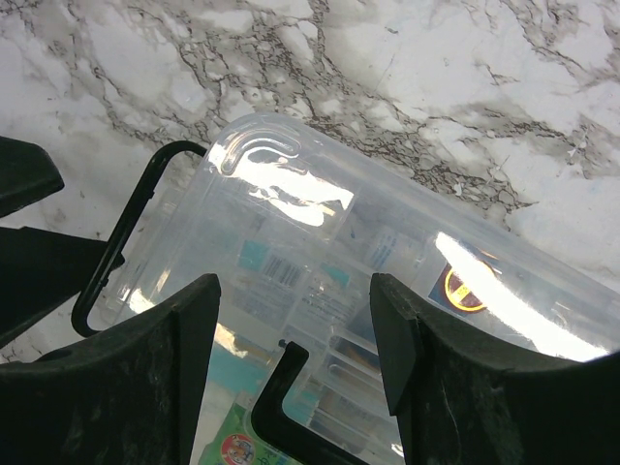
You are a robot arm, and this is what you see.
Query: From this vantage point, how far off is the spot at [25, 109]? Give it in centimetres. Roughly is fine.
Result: 30 cm
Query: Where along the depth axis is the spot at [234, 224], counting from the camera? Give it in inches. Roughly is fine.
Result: 6 in
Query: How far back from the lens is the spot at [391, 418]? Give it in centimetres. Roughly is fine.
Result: 15 cm
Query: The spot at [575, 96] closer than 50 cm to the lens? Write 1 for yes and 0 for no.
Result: 1
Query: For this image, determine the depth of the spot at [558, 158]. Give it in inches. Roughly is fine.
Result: 11 in
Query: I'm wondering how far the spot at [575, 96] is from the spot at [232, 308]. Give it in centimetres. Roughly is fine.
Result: 29 cm
